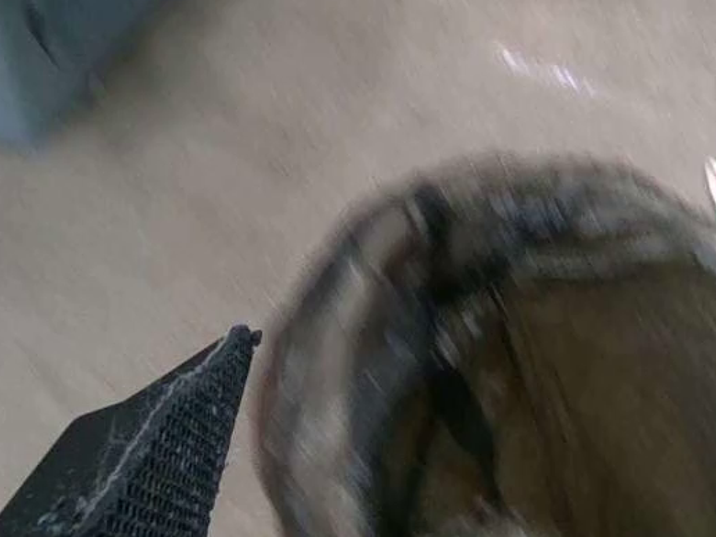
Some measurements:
Operator: Give me the range from the camera to the spot at pixel column 508, row 412. [millimeters]
Robot: Around 434 millimetres.
Operator: Which is nearer to us in this shot, the spot at pixel column 394, row 364 or the spot at pixel column 2, row 237?
Robot: The nearer one is the spot at pixel column 394, row 364.
Operator: i need the depth for the spot at pixel column 705, row 28
[millimeters]
Robot: 1004 millimetres or so.
Operator: How far into the scene is the spot at pixel column 597, row 258, counting from the camera? [millimeters]
Robot: It's 367 millimetres away.
Operator: What depth does the camera see the spot at pixel column 490, row 339 at? [millimeters]
Robot: Looks like 395 millimetres.
